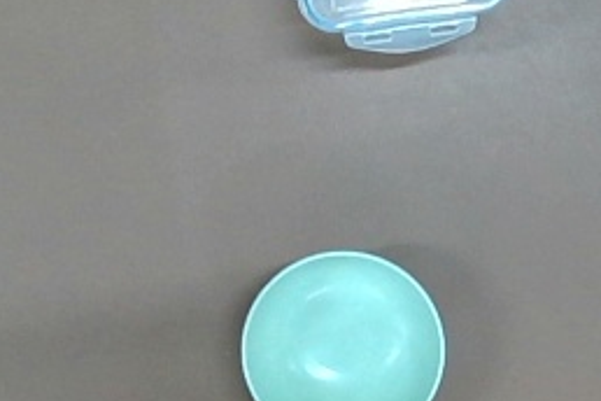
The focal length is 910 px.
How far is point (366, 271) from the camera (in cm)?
62.8
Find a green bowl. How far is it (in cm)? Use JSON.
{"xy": [343, 334], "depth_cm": 63.4}
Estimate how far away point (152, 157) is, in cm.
62.2
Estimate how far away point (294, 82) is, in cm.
61.8
